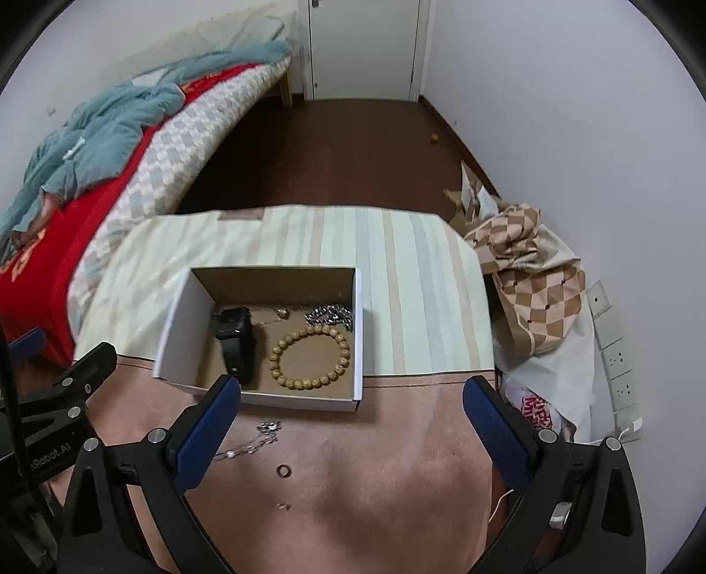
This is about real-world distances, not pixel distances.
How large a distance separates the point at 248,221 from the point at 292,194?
799 millimetres

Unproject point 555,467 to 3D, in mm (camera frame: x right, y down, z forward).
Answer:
(54, 45, 46)

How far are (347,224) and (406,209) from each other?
0.770 m

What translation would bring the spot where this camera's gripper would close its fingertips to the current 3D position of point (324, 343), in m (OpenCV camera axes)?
(-0.029, 0.009, 0.151)

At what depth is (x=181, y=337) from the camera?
22.8 cm

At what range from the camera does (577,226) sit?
0.576m

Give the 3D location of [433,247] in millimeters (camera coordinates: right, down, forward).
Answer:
(108, -68, 340)

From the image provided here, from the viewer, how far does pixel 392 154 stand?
1274 millimetres

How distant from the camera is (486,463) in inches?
8.45

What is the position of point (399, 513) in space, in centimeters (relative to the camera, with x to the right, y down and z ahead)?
(4.5, 19.8, 19.3)

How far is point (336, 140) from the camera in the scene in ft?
4.426

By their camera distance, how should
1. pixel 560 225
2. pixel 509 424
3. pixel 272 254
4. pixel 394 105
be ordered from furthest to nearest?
pixel 394 105 > pixel 560 225 > pixel 272 254 > pixel 509 424

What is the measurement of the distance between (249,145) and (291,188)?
23.42 inches

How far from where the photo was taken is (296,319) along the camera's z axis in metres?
0.293

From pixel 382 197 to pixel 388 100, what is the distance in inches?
55.72

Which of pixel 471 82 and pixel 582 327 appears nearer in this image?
pixel 582 327

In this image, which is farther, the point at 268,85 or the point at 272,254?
the point at 268,85

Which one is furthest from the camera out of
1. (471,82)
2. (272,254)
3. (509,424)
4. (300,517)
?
(471,82)

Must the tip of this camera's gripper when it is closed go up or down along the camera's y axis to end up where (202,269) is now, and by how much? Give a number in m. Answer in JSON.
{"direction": "up", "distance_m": 0.068}

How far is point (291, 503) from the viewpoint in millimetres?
197

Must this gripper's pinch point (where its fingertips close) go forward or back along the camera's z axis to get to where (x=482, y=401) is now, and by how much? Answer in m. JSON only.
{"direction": "back", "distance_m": 0.043}

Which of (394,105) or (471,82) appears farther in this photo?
(394,105)

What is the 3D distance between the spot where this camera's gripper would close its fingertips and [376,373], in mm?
145

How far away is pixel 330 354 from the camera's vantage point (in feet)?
0.901

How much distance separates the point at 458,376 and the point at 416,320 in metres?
0.078

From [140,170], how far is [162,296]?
0.423m

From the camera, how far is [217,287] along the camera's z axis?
0.895 feet
